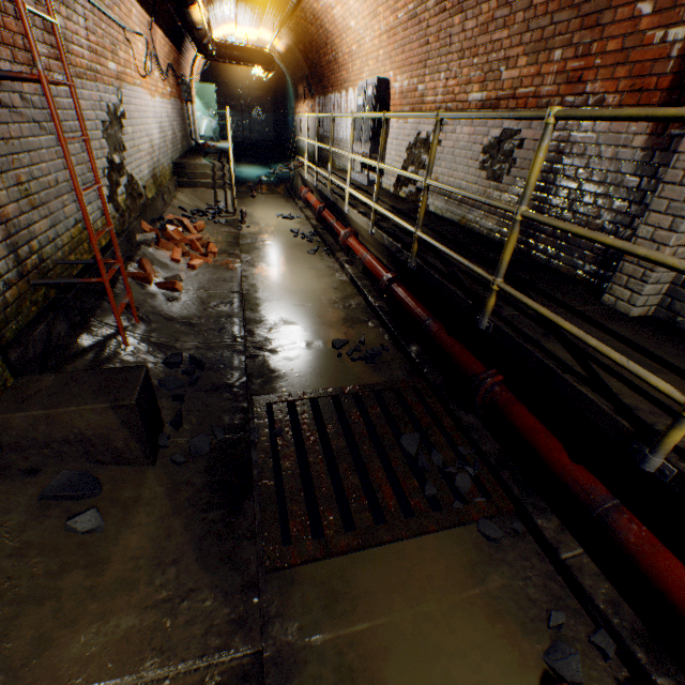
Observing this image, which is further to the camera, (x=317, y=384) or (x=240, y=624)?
(x=317, y=384)

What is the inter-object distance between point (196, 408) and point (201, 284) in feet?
7.85

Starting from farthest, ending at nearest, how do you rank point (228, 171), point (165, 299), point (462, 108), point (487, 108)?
1. point (228, 171)
2. point (462, 108)
3. point (487, 108)
4. point (165, 299)

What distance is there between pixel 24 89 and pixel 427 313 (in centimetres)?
376

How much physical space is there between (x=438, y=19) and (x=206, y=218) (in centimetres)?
526

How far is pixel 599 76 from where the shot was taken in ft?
9.52

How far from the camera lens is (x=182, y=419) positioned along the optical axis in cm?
248

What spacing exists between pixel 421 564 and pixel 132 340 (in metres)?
2.89

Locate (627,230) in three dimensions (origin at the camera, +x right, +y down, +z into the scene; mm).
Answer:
(2349, -921, 2820)

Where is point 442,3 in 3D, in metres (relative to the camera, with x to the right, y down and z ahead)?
(1.34, -4.53, 4.58)

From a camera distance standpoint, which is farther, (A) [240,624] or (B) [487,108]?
(B) [487,108]

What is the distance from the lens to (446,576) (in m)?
1.91

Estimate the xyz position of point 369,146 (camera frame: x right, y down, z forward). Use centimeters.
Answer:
(58, -416, 726)

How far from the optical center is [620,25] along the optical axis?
8.84 feet

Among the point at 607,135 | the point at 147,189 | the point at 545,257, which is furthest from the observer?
the point at 147,189

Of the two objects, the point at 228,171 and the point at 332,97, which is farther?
the point at 332,97

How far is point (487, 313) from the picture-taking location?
8.04 ft

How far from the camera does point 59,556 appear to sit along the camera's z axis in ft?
5.28

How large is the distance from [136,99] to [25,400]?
599 cm

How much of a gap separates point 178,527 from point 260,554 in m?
0.48

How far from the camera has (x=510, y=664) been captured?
1.61 meters

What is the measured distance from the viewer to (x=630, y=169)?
2754mm

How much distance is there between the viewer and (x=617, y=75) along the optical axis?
2.77m
